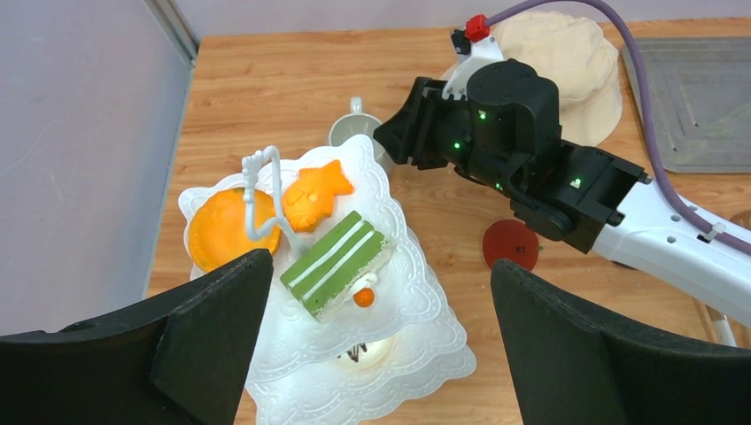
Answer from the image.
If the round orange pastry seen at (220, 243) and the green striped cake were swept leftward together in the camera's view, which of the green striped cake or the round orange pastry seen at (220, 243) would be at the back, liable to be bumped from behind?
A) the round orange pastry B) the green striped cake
B
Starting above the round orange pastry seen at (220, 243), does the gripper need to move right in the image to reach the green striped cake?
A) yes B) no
A
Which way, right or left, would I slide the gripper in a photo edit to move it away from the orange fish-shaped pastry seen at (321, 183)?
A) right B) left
A
